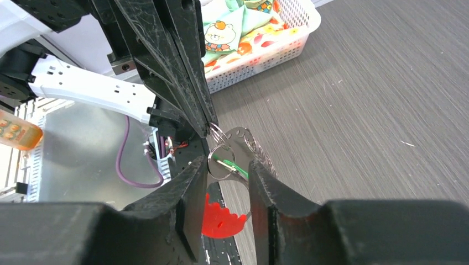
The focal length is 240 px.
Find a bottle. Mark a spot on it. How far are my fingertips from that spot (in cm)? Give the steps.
Where the fingertips would meet: pixel (226, 164), depth ≈ 14.9 cm
Bottle: pixel (21, 133), depth ≈ 63.0 cm
Forward = object depth - fingertip depth = 63.0 - 14.9 = 48.1 cm
Right of the fingertips ≈ -55.6 cm
Down from the fingertips ≈ -2.2 cm
Distance = √(forward² + right² + down²) = √(48.1² + (-55.6)² + (-2.2)²) = 73.6 cm
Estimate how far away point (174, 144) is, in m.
0.56
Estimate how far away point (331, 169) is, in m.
0.47
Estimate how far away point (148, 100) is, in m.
0.44
